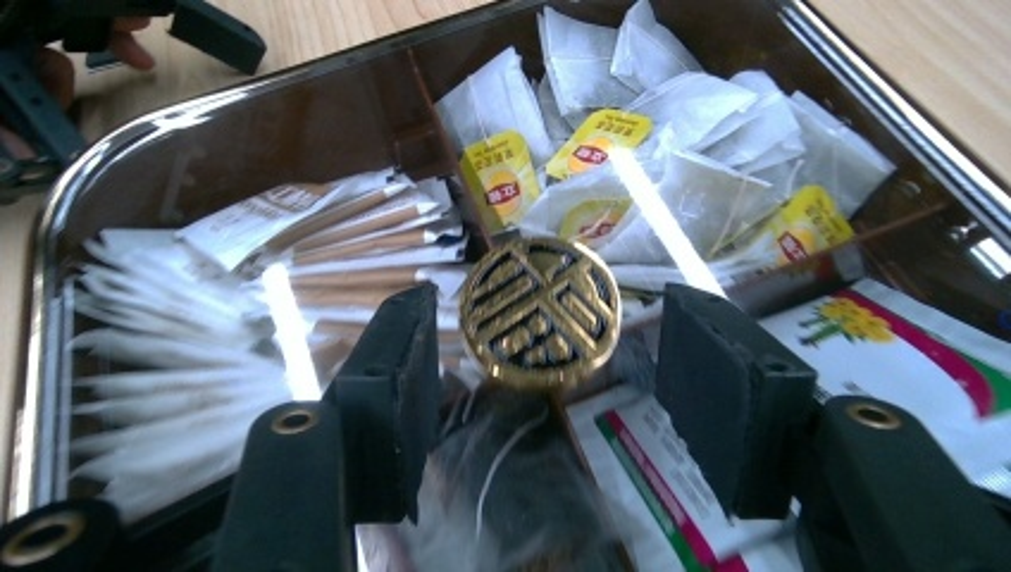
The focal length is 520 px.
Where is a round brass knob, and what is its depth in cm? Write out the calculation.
Position in the image: (540, 313)
Edge pixels: (459, 312), (621, 312)
Size in pixels = 621 − 459 = 162 px
Real size ≈ 3.3 cm
Distance = focal length × real size ÷ size in pixels = 520 × 3.3 ÷ 162 = 10.6 cm
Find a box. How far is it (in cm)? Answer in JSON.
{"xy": [144, 132], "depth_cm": 17.0}
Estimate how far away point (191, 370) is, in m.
0.140
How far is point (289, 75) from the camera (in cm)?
17.5
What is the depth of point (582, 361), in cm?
10.0
